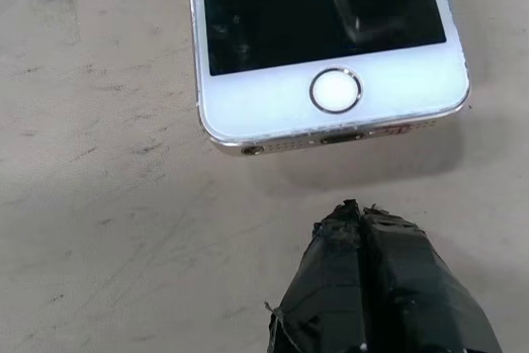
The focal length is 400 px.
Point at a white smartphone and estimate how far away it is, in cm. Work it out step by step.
Location: (325, 47)
Edge pixels: (195, 54), (458, 38)
Size in pixels = sqrt((458 - 195)^2 + (54 - 38)^2) = 263 px
True size ≈ 5.9 cm
Distance from the camera = focal length * true size / size in pixels = 400 * 5.9 / 263 = 9.0 cm
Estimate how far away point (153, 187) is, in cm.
10.5
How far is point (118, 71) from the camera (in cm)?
10.9
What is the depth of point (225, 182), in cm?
10.5
